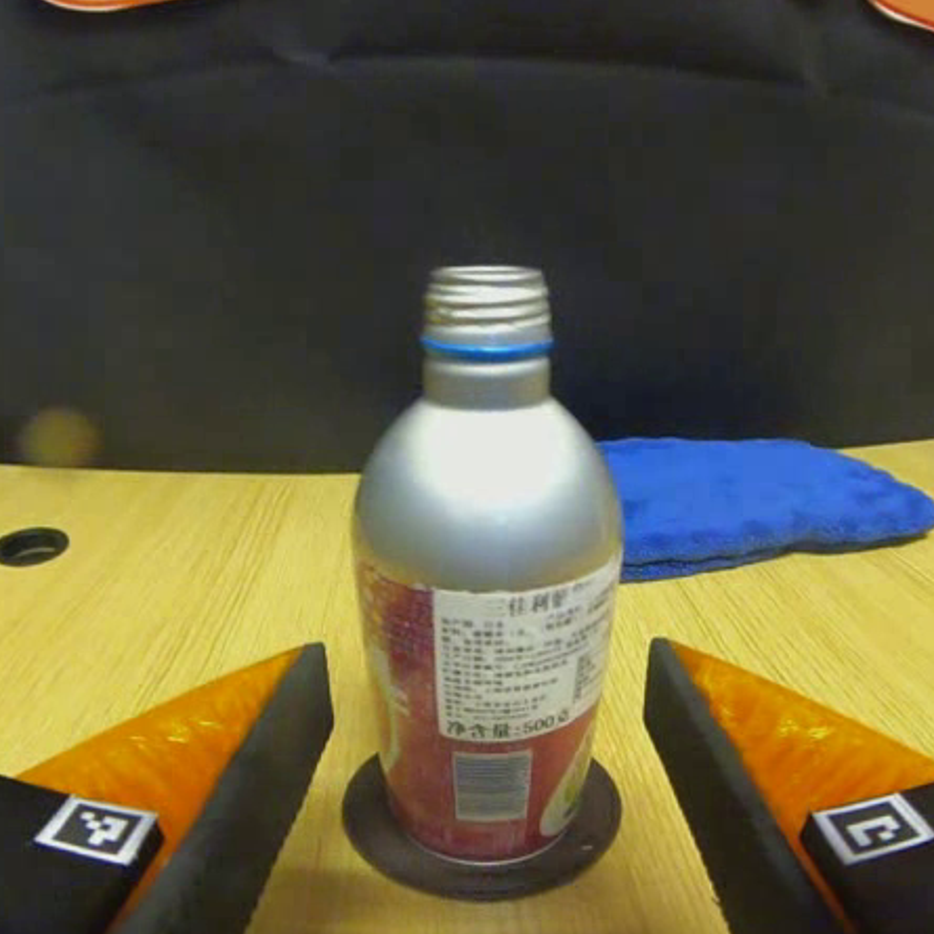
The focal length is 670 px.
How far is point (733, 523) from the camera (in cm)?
29.8
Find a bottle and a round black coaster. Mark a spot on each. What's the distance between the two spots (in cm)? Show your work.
Bottle: pixel (487, 519), depth ~ 10.6 cm
Round black coaster: pixel (469, 882), depth ~ 12.3 cm
Difference in the image plane ~ 11.8 cm
Depth difference = 12.3 - 10.6 = 1.7 cm
Total distance = sqrt(difference in the image plane**2 + depth difference**2) = sqrt(11.8**2 + 1.7**2) = 11.9 cm
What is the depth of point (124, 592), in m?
0.278
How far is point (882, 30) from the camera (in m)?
0.325
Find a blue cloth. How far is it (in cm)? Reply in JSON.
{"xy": [731, 498], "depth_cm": 31.7}
